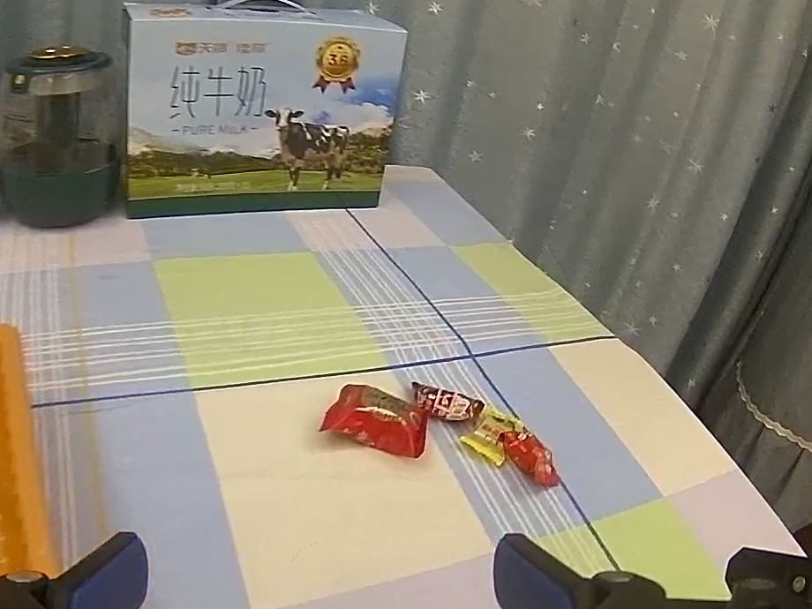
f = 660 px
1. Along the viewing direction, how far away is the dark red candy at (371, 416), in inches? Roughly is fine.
16in.
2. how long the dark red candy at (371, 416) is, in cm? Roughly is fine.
6cm.
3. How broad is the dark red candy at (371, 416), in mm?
35mm.
